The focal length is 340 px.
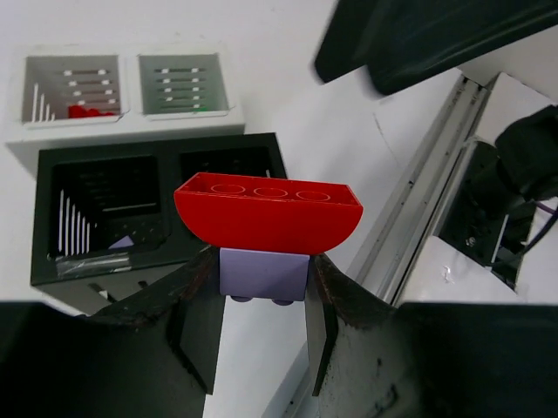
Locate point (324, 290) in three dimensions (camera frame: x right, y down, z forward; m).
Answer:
(0.012, 0.021, 0.092)

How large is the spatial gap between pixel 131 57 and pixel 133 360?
32.2 cm

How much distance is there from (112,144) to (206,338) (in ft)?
0.701

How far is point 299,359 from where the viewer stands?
350 mm

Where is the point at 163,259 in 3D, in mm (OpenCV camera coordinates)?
(-80, 32, 237)

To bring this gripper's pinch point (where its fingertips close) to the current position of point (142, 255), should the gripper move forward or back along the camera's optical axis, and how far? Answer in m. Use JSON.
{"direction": "forward", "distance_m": 0.085}

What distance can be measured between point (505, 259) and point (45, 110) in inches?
21.95

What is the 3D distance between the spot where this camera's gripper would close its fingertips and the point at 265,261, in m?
0.025

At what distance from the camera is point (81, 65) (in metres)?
0.311

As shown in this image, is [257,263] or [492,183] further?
[492,183]

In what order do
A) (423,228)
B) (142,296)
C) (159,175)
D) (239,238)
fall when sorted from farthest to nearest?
(423,228) → (159,175) → (239,238) → (142,296)

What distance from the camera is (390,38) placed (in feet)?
0.283

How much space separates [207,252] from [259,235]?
2.2 centimetres

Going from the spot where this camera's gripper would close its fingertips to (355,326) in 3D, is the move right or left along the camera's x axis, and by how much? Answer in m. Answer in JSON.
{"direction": "right", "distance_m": 0.019}

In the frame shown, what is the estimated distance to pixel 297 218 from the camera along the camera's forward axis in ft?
0.378

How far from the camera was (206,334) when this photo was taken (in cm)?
10.7

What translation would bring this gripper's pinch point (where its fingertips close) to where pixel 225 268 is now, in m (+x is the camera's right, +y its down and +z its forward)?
(-0.014, 0.004, -0.023)

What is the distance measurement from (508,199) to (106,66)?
475 mm

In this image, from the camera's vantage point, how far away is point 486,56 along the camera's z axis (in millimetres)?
617

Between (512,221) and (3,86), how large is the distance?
702 millimetres

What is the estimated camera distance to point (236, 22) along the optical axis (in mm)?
551

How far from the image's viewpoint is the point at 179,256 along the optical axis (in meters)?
0.239

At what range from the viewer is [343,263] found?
0.405 metres

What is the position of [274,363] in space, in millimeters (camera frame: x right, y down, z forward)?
(-5, 152, 341)

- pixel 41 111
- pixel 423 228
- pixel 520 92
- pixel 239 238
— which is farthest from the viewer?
pixel 520 92

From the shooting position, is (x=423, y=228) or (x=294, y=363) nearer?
(x=294, y=363)

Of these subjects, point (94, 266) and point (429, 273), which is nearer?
point (94, 266)
